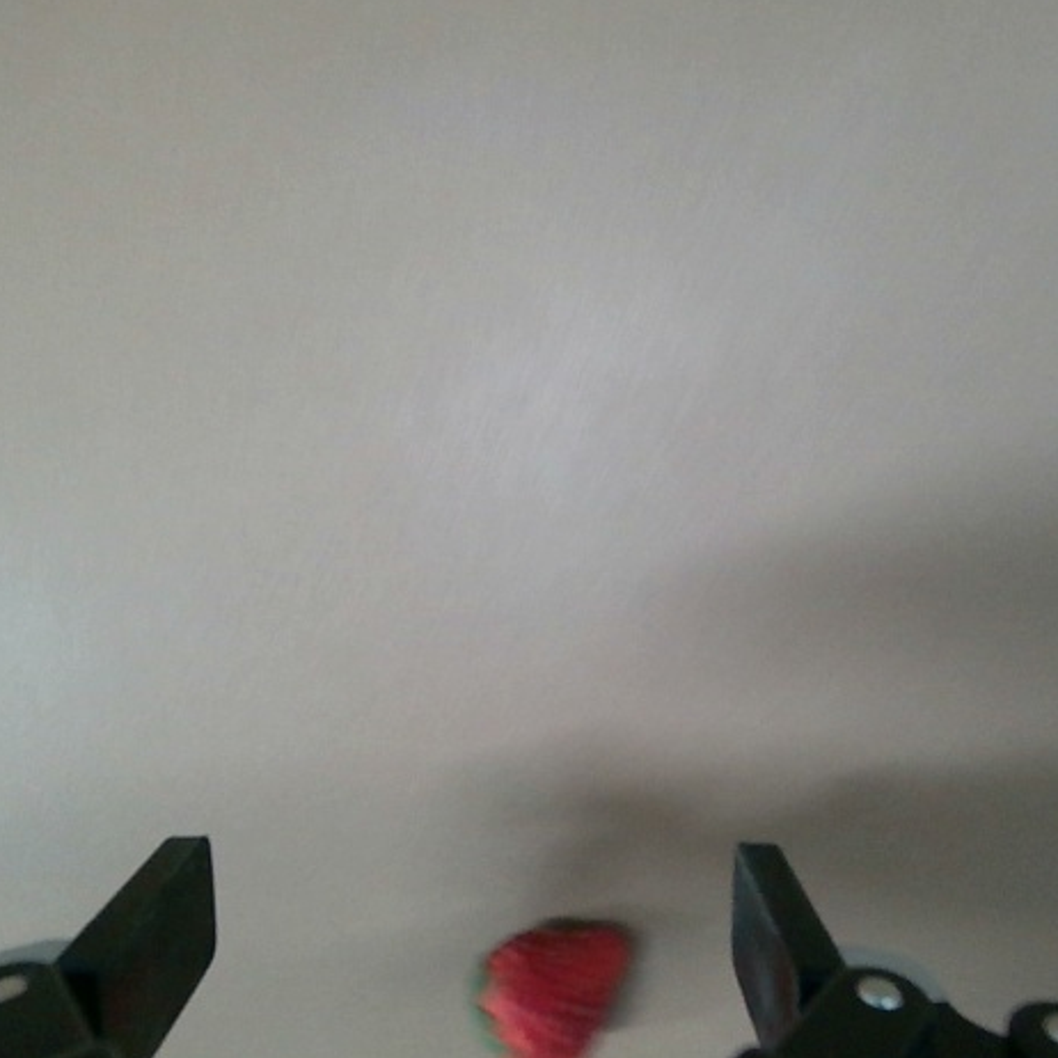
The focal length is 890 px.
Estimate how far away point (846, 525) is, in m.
0.19
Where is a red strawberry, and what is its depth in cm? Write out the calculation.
Position in the image: (553, 981)
Edges: (487, 962), (607, 1012)
Size in the image = √((607 − 487)² + (1012 − 962)²) = 130 px
True size ≈ 3.1 cm
Distance = focal length × true size / size in the image = 890 × 3.1 / 130 = 21.2 cm
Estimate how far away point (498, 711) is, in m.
0.22
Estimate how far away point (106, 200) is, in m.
0.24
